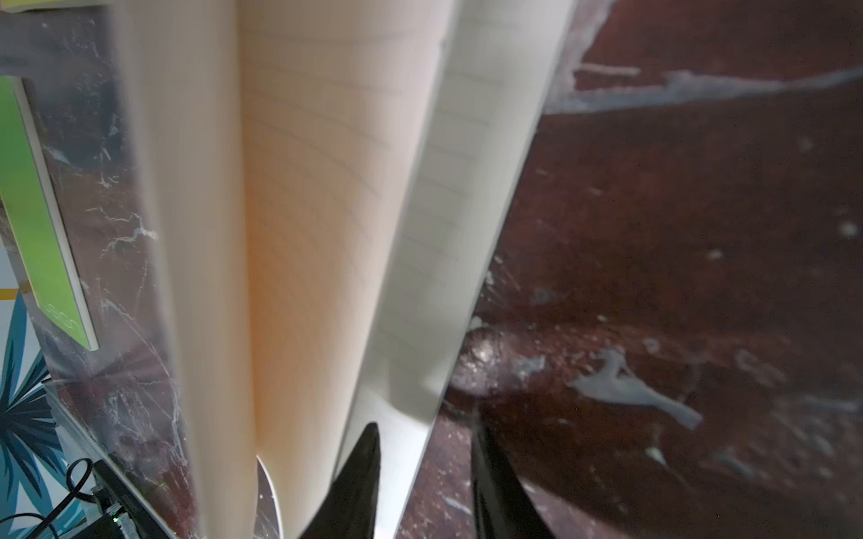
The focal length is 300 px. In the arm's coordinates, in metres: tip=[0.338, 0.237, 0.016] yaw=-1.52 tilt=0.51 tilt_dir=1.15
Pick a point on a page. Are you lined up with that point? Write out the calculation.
Page: at (510, 32)
Where the gripper would land: (438, 419)
Offset right in the picture ≈ 0.018 m
Offset up in the picture ≈ 0.102 m
Picture right, in the arm's axes = (cos(yaw), sin(yaw)) = (cos(-1.52), sin(-1.52)) = (0.051, -0.999)
Picture up, in the arm's axes = (-sin(yaw), cos(yaw)) = (0.999, 0.051)
Move = offset right × picture right + offset up × picture up = 0.018 × (0.051, -0.999) + 0.102 × (0.999, 0.051) = (0.103, -0.013) m
New position = tip + move = (0.338, 0.237) + (0.103, -0.013) = (0.441, 0.224) m
Length of the move = √(0.103² + (-0.013)²) = 0.104 m
Lined up (within 0.02 m)? 0.104 ≥ 0.02, so no
